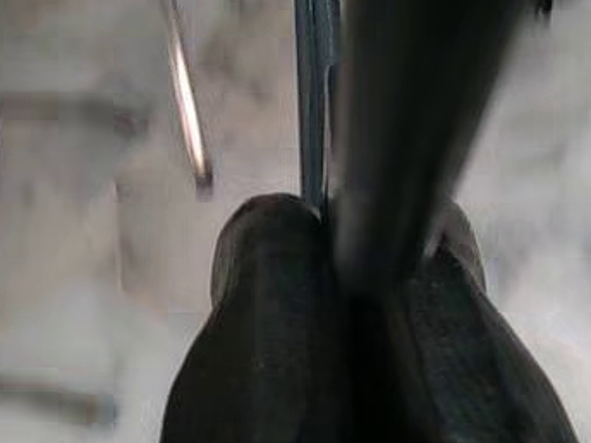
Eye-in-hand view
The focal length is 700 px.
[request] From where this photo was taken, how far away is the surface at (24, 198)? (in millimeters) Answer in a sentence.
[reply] Looking through the camera, the surface at (24, 198) is about 1069 mm away.
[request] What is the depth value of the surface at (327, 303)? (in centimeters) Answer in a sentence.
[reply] In camera coordinates, the surface at (327, 303) has a depth of 6.9 cm.
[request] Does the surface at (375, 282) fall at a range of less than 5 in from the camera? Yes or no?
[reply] Yes.
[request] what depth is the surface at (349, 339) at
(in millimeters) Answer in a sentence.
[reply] The depth of the surface at (349, 339) is 68 mm.
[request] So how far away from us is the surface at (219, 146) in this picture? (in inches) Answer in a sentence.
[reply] The surface at (219, 146) sits 41.4 in from the camera.
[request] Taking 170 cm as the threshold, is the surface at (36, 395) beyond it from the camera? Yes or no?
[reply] No.
